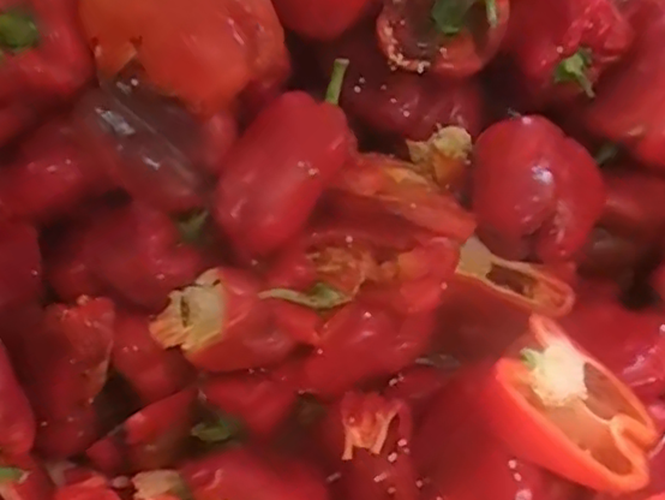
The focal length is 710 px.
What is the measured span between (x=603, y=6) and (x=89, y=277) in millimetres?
451

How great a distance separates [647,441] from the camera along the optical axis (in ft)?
1.325

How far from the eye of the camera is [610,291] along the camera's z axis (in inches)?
23.19

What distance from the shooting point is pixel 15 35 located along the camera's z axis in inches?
20.23

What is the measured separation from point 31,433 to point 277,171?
26.6 cm

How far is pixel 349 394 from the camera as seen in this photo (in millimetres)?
535

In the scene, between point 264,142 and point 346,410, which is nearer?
point 264,142

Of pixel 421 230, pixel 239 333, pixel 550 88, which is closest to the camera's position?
pixel 421 230

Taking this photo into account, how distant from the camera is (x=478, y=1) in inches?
20.97

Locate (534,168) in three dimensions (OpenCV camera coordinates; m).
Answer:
(0.135, -0.054, 0.475)

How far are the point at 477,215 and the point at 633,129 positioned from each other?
146 mm

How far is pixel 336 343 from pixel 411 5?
269 millimetres

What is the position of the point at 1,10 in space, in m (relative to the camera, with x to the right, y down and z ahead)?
(-0.220, -0.160, 0.474)

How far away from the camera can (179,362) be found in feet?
1.828

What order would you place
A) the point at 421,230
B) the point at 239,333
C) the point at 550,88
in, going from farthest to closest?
1. the point at 550,88
2. the point at 239,333
3. the point at 421,230

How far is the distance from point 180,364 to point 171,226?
4.58 inches

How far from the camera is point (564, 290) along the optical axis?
0.516 metres

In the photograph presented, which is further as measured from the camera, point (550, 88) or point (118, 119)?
point (550, 88)

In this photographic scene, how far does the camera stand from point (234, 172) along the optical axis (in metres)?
0.475

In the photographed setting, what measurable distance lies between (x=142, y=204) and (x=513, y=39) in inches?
12.86

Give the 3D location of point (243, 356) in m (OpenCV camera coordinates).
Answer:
(-0.067, 0.080, 0.533)

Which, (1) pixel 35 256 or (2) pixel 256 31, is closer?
(2) pixel 256 31

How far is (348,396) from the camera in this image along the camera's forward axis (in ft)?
1.754
